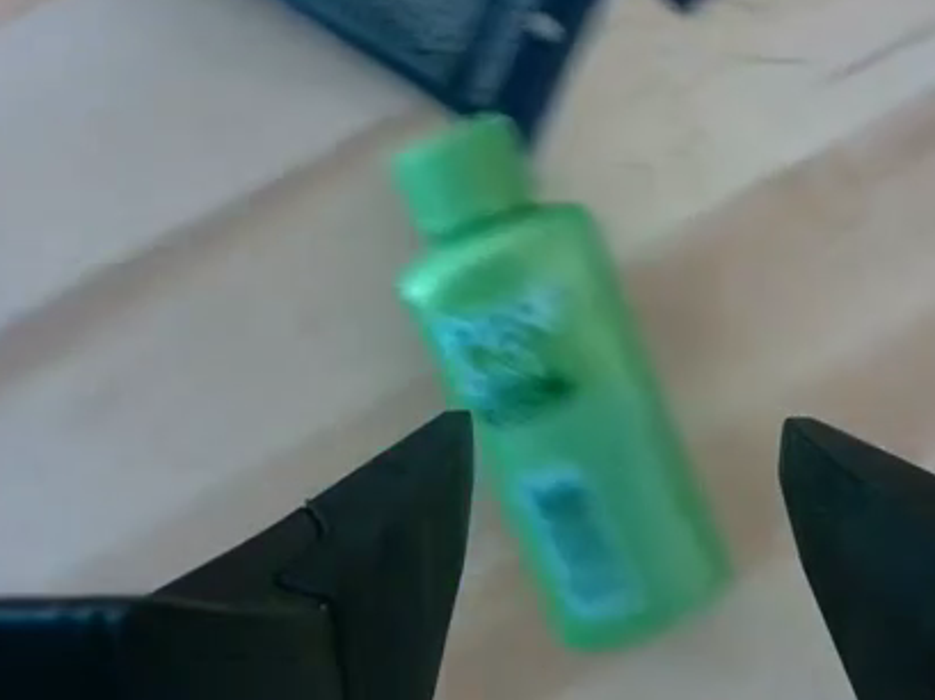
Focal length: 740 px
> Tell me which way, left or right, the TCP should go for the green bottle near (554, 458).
left
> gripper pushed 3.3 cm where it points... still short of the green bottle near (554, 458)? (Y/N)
N
